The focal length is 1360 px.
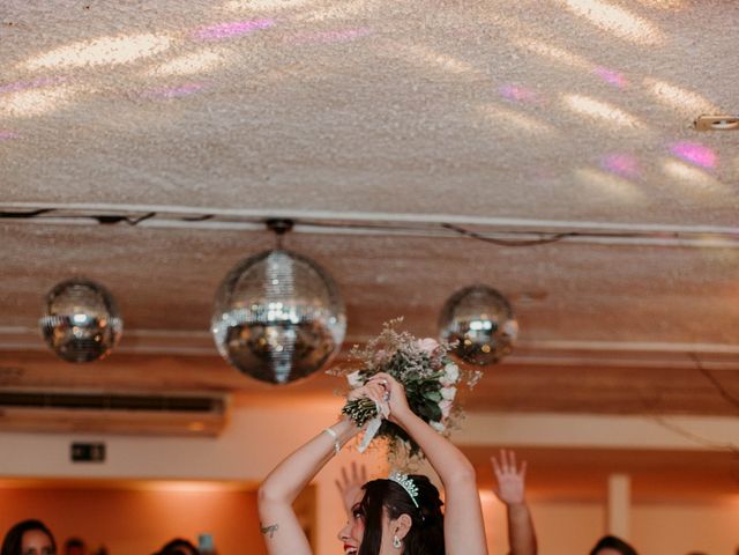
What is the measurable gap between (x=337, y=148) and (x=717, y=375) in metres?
3.68

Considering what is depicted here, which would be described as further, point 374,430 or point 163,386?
point 163,386

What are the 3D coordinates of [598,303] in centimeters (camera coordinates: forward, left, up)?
(525, -89, -10)

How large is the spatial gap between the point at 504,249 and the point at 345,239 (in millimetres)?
531

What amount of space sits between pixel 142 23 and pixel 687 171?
158 cm

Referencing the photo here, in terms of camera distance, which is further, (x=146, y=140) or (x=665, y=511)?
(x=665, y=511)

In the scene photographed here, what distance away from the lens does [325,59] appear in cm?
281

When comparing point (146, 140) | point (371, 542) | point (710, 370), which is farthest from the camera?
point (710, 370)

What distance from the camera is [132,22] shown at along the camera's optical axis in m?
2.63

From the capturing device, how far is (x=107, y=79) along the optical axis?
2928 mm

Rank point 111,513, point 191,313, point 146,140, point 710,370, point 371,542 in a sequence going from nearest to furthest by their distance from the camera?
point 371,542 < point 146,140 < point 191,313 < point 710,370 < point 111,513

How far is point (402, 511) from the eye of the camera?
2617 mm

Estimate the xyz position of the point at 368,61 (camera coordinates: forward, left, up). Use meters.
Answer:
(2.82, 0.00, 0.45)

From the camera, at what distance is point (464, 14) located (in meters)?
2.58

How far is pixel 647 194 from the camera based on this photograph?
3.79 metres

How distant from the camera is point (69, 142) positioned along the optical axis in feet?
11.0

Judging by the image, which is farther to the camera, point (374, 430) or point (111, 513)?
point (111, 513)

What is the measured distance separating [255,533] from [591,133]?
6.57m

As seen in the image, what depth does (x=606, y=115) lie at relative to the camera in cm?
315

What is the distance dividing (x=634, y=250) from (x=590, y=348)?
5.26ft

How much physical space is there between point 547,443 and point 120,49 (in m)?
5.18

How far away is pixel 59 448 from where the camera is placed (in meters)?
7.75

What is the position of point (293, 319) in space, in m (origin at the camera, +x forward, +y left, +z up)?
(3.73, 0.21, -0.12)
